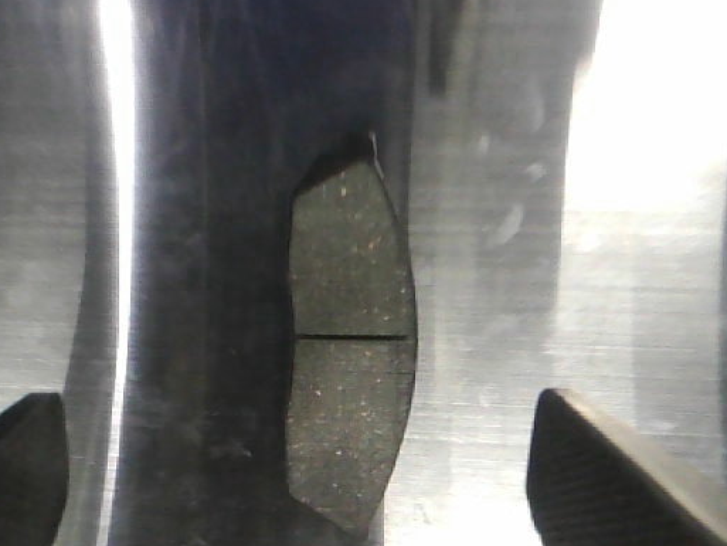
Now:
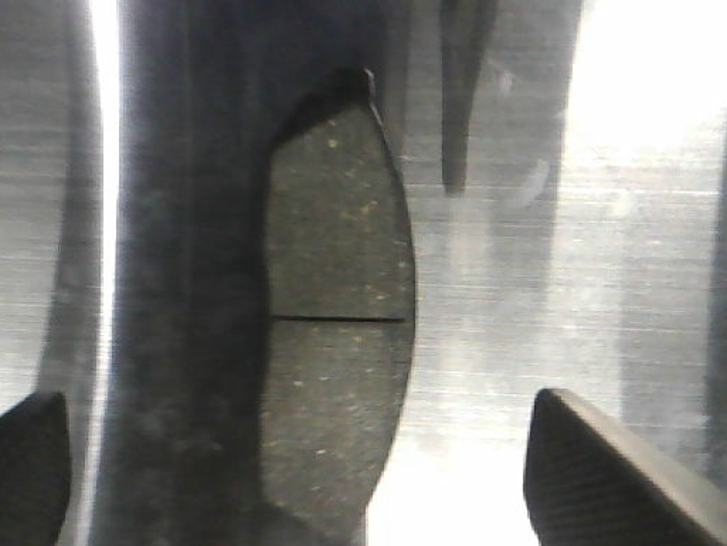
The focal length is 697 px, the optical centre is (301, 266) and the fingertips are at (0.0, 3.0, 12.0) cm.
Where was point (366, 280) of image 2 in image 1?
[373, 304]
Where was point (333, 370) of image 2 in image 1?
[348, 381]
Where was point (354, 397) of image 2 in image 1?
[366, 404]
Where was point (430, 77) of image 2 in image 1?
[422, 139]
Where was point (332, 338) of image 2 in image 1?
[346, 353]
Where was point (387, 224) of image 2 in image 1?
[390, 257]
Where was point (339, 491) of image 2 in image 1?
[355, 488]
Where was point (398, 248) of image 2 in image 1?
[400, 277]
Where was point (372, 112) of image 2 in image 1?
[375, 167]
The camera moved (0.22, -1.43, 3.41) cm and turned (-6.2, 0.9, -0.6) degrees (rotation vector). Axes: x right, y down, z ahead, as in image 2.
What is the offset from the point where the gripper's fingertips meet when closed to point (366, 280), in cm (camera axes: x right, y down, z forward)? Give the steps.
In image 1: (373, 304)
Lens distortion: small
Corrected for the turn = (373, 304) rotated by (6.2, -0.9, 0.6) degrees = (362, 229)
Parallax in y = 229 − 280 = -51 px
Pixels from centre = 229 − 266 = -37 px
Depth = (focal length × move down − pixels from centre × move ahead) ÷ parallax = (697 × (-1.43) − (-37) × 3.41) ÷ (-51) = (-996.71 − (-126.17)) ÷ (-51) = -870.54 ÷ (-51) = 17.1 cm
Right of the camera = (x − centre x) × depth ÷ focal length = (366 − 301) × 17.1 ÷ 697 = 1.6 cm
Down from the camera = (y − centre y) × depth ÷ focal length = (280 − 266) × 17.1 ÷ 697 = 0.3 cm
From the fingertips = (right, down, depth) − fingertips = (1.6, 0.3, 17.1) − (0.0, 3.0, 12.0) = (1.6, -2.7, 5.1) cm
Between the fingers? no
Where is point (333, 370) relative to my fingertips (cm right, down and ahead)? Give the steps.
In image 1: (348, 381)
Lens distortion: small
Corrected for the turn = (348, 381) rotated by (6.2, -0.9, 0.6) degrees = (336, 305)
Parallax in y = 305 − 370 = -65 px
Pixels from centre = 305 − 266 = 39 px
Depth = (focal length × move down − pixels from centre × move ahead) ÷ parallax = (697 × (-1.43) − 39 × 3.41) ÷ (-65) = (-996.71 − 132.99) ÷ (-65) = -1129.7 ÷ (-65) = 17.4 cm
Right of the camera = (x − centre x) × depth ÷ focal length = (333 − 301) × 17.4 ÷ 697 = 0.8 cm
Down from the camera = (y − centre y) × depth ÷ focal length = (370 − 266) × 17.4 ÷ 697 = 2.6 cm
From the fingertips = (right, down, depth) − fingertips = (0.8, 2.6, 17.4) − (0.0, 3.0, 12.0) = (0.8, -0.4, 5.4) cm
Between the fingers? no
